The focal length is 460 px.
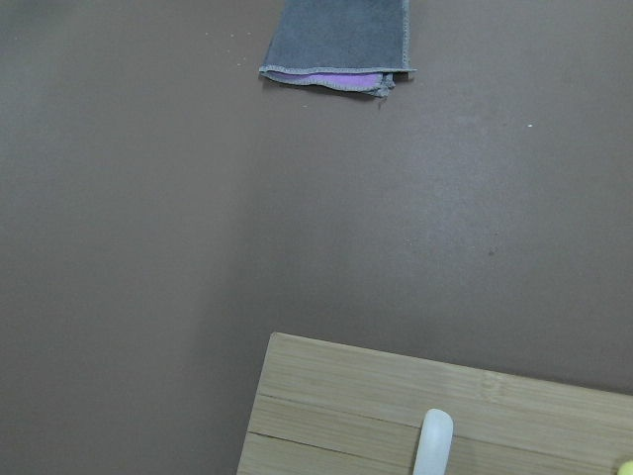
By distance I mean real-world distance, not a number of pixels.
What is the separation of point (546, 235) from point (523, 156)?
7.0cm

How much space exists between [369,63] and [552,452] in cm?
32.9

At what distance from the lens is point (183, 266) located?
1.161 feet

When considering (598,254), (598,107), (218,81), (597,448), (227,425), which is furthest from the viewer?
(218,81)

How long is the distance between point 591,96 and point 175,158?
1.180ft

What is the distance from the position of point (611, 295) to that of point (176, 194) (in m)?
0.337

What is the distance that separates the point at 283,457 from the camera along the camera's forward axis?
27.4cm

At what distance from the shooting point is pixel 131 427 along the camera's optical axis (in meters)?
0.307

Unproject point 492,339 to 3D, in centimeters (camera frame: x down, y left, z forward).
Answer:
(7.0, -11.8, 31.0)

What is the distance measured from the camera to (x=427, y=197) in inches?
14.17

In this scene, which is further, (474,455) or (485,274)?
(485,274)

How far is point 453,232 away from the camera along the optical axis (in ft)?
1.135

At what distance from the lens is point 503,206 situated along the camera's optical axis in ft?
1.152

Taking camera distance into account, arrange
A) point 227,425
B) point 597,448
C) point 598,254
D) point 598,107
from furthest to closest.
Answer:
point 598,107 > point 598,254 > point 227,425 > point 597,448

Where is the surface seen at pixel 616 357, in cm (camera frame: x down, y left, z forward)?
(8.0, -19.6, 29.8)

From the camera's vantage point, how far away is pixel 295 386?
0.956 ft

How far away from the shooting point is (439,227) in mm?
348

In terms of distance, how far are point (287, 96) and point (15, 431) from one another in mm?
334

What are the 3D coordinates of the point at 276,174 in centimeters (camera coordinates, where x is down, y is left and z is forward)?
(-5.1, 3.4, 38.2)

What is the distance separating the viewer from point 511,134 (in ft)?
1.239

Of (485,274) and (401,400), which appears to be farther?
(485,274)

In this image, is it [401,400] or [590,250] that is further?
[590,250]

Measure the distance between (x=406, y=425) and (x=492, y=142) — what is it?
0.767 feet
